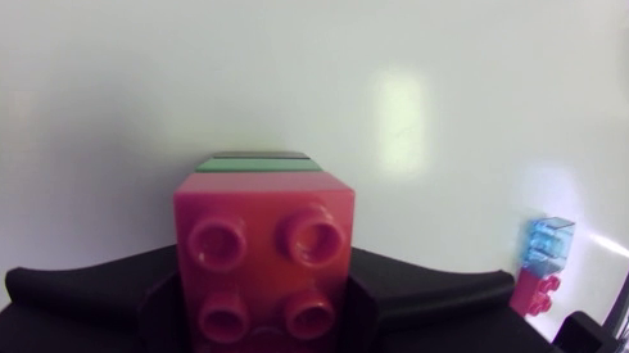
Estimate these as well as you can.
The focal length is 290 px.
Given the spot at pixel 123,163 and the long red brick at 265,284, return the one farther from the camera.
the spot at pixel 123,163
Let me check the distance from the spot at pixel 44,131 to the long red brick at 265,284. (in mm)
123mm
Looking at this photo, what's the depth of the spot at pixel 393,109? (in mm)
118mm
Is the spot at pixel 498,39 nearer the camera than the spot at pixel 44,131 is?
no
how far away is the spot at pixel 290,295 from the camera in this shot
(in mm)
63mm
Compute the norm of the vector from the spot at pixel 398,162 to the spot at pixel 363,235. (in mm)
34mm
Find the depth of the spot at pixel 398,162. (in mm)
121mm
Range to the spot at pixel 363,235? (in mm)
123mm
